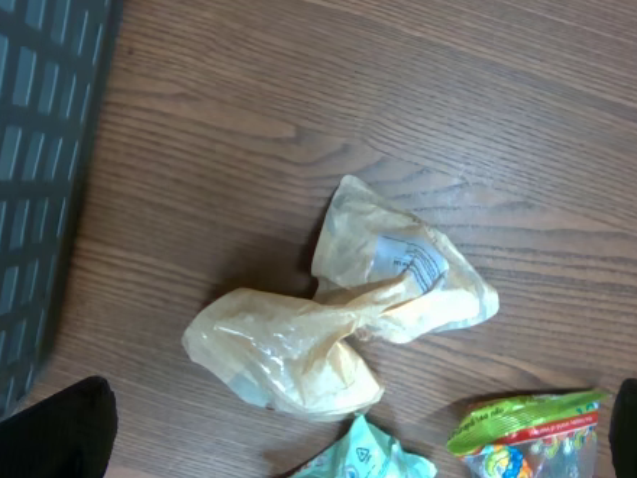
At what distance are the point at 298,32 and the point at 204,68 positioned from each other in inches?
2.85

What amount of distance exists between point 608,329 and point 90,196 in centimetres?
40.6

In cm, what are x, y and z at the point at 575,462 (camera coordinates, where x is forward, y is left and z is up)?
(33.4, -19.2, -16.7)

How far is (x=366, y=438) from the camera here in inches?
12.90

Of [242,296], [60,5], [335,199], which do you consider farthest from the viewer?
[335,199]

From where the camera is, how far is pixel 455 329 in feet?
1.163

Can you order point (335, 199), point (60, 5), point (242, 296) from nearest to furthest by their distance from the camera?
point (60, 5) < point (242, 296) < point (335, 199)

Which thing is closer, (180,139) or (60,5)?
(60,5)

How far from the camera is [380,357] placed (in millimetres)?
358

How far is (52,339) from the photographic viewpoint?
0.361 m

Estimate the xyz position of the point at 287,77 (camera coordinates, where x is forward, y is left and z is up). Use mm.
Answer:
(343, 22, 117)

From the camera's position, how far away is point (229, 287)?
356mm

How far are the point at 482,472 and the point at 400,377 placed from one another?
8.9cm

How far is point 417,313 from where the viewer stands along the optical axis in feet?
0.992

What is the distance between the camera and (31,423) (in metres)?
0.073

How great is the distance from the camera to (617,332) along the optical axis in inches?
13.84

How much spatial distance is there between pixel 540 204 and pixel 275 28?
0.236 meters

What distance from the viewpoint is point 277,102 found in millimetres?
345

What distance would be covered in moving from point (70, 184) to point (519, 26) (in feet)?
1.103

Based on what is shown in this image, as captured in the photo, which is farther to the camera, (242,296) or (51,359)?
(51,359)

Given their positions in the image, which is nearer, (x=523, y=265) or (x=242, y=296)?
(x=242, y=296)

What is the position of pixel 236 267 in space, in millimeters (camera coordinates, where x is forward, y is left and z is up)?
(355, 60, -21)

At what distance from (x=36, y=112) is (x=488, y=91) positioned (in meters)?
0.288
